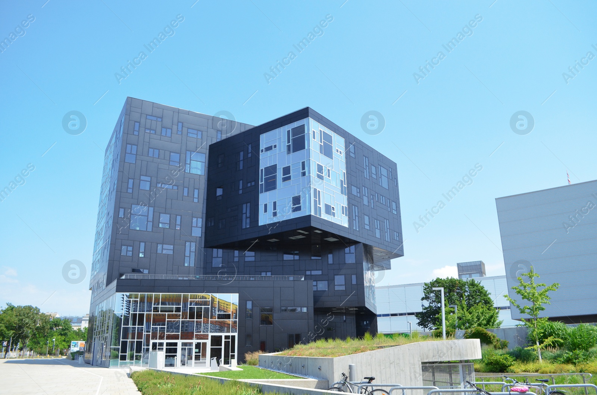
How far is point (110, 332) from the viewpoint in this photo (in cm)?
4062

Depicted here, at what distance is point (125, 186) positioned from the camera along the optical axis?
156 ft

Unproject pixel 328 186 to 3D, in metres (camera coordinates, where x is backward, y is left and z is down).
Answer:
(-45.38, -3.10, -1.12)

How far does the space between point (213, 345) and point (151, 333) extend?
5471mm

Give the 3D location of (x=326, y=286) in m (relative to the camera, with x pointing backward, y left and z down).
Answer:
(-48.19, -3.01, 9.65)

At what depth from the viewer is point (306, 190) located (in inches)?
1692

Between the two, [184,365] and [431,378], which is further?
[184,365]

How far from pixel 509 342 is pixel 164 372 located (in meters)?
31.2

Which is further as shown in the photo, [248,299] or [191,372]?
[248,299]

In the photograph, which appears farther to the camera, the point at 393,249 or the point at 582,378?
the point at 393,249

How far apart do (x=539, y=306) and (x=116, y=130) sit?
158 ft

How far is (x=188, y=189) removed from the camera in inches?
2013

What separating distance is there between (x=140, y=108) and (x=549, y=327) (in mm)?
44567

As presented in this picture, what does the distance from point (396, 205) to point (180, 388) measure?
47.1 metres

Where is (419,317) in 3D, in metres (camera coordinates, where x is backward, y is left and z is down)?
(-64.06, -17.40, 17.29)

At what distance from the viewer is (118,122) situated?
5362cm

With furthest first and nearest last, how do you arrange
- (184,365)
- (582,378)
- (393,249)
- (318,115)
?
(393,249), (318,115), (184,365), (582,378)

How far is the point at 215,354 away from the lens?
39.3 m

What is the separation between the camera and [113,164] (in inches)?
2037

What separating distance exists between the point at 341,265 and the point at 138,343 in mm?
21763

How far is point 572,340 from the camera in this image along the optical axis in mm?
28719

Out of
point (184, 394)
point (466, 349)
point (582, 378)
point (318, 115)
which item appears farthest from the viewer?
point (318, 115)

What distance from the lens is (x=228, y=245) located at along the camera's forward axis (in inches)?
1962
